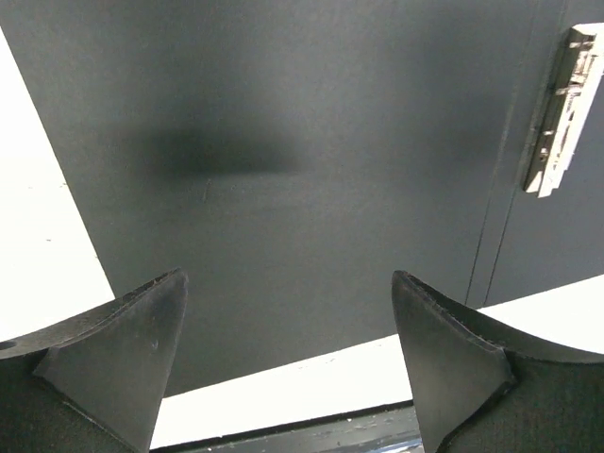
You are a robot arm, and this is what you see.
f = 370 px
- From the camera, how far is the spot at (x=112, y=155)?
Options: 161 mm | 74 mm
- 161 mm
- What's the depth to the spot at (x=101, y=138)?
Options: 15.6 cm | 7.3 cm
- 15.6 cm
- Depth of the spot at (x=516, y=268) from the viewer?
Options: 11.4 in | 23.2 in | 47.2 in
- 11.4 in
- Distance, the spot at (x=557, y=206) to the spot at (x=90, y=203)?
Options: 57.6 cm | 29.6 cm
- 29.6 cm
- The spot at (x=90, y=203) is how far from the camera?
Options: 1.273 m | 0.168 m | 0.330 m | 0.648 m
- 0.168 m
